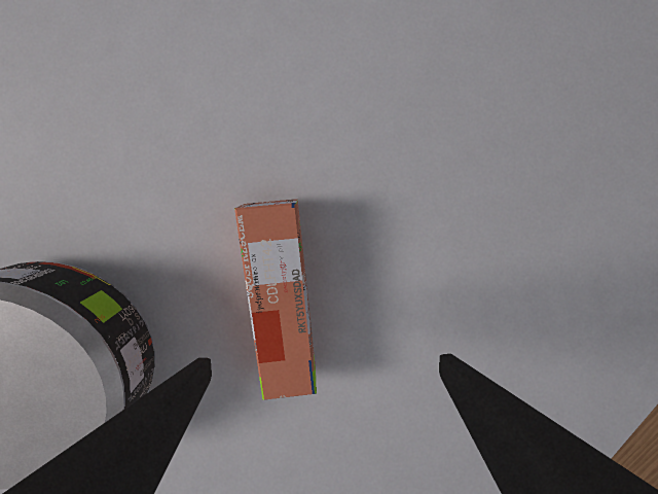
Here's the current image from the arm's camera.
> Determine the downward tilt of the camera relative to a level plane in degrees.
77 deg
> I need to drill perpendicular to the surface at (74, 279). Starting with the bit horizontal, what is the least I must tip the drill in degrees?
0 deg
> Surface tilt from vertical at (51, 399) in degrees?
90 deg
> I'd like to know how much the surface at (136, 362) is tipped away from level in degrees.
90 deg
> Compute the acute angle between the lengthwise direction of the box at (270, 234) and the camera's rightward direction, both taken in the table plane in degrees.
85 deg
